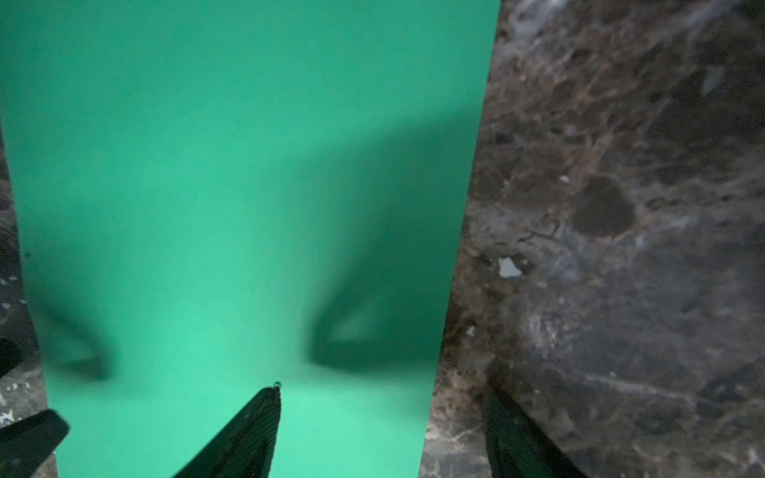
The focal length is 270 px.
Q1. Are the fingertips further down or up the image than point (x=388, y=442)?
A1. The fingertips are further up in the image.

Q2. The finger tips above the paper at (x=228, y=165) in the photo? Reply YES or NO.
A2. NO.

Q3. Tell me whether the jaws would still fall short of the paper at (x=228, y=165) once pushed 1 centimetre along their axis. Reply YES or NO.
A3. YES

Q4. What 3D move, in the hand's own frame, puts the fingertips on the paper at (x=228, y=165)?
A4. It's 5.2 centimetres to the left, 6.9 centimetres up and 3.1 centimetres forward.

